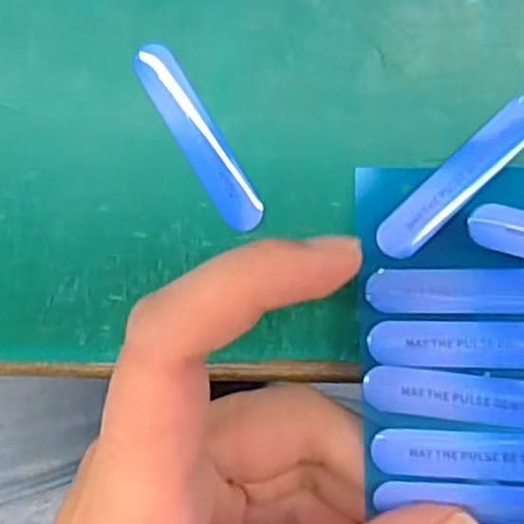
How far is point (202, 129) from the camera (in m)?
0.172
